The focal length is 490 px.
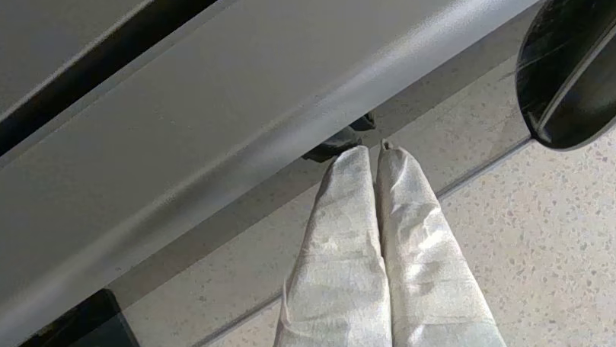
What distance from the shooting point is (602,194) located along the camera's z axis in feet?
0.97

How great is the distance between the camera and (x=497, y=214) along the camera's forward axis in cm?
30.9

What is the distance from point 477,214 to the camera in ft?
1.03

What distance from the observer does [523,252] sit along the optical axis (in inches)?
11.90

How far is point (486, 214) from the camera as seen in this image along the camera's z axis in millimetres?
311

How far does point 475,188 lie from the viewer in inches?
12.43

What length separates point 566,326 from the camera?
0.955 feet

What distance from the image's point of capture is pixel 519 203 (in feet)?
1.01
